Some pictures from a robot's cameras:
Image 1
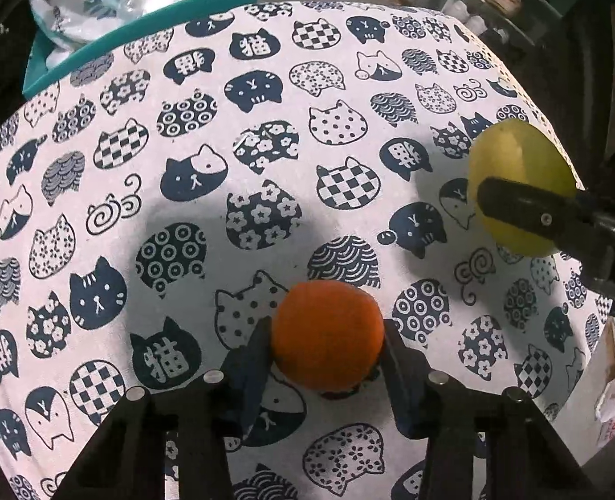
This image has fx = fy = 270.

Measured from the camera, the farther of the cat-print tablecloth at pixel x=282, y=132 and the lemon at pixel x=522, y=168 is the cat-print tablecloth.
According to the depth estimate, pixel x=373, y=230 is 153 mm from the camera.
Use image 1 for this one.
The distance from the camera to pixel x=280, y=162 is 155 mm.
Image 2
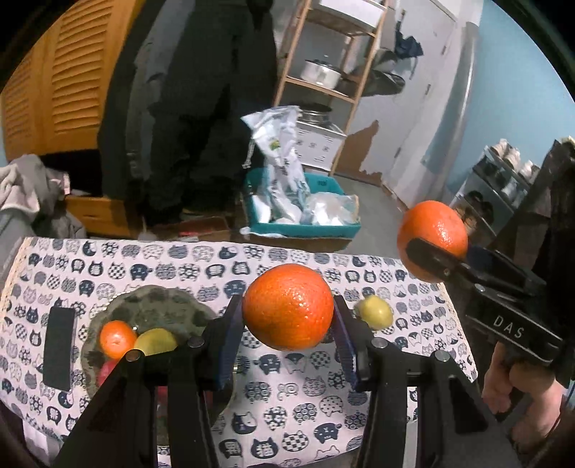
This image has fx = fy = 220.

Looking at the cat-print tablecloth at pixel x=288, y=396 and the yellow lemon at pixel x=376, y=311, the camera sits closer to the cat-print tablecloth.
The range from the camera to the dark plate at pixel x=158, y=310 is 322 mm.
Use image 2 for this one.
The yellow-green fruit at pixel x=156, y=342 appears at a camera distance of 235 mm.
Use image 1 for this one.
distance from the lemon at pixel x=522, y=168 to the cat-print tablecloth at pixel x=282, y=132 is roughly 136 mm
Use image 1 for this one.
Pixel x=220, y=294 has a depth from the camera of 129 mm.
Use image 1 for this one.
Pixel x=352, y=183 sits 159 mm from the camera.
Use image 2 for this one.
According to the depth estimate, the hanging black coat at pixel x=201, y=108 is 422 mm from the camera.
